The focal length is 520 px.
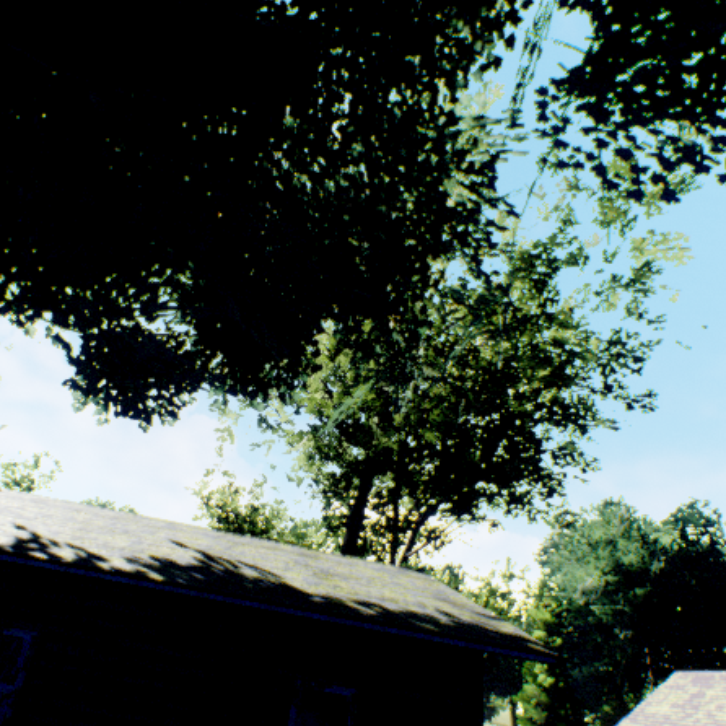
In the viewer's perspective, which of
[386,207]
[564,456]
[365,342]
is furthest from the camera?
[564,456]

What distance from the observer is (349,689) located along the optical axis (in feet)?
25.6

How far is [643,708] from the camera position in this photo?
3123cm

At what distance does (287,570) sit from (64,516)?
499cm

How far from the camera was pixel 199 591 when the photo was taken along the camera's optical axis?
6907 millimetres

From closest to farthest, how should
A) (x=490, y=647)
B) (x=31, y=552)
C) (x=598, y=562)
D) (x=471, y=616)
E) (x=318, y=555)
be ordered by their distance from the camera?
(x=31, y=552) → (x=490, y=647) → (x=471, y=616) → (x=318, y=555) → (x=598, y=562)

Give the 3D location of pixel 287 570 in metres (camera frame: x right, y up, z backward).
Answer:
(-1.49, -4.05, -9.67)

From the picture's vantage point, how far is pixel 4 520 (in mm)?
8466

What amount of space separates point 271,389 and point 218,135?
625 cm

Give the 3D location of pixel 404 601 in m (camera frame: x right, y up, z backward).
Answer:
(0.72, -4.33, -9.16)

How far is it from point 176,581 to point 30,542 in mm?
2484

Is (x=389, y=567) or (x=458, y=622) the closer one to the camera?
(x=458, y=622)

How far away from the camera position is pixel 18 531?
25.6 feet

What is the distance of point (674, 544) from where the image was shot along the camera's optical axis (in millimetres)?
75490

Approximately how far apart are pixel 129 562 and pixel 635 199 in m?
8.51

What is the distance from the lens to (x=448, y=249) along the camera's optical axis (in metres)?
13.8

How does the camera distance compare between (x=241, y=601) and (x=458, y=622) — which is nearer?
(x=241, y=601)

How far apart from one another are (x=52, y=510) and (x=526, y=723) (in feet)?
297

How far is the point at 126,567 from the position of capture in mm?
7023

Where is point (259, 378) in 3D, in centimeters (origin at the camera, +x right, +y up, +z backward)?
(-262, -43, -1275)

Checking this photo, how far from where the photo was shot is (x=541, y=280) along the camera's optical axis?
23438 millimetres

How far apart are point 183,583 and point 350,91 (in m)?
9.53

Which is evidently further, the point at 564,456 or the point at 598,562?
the point at 598,562
